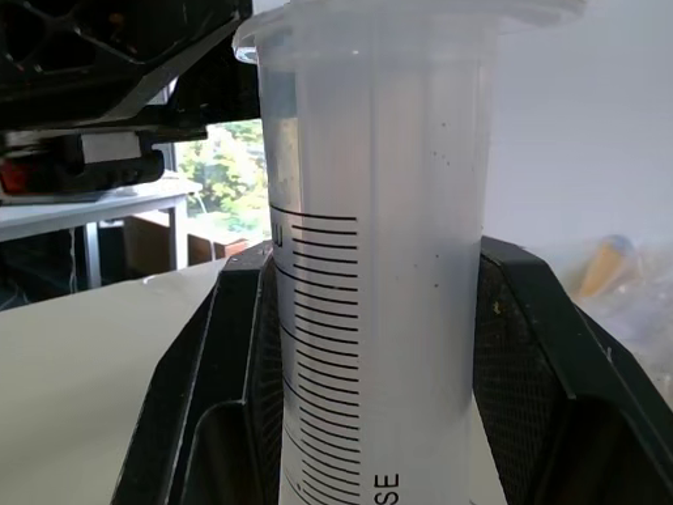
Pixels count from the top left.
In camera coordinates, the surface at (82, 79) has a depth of 7.8 centimetres.
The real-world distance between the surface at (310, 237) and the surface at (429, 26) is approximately 3.4 centimetres.
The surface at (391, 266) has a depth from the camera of 7.7 centimetres.
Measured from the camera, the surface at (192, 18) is 8.0 centimetres away.
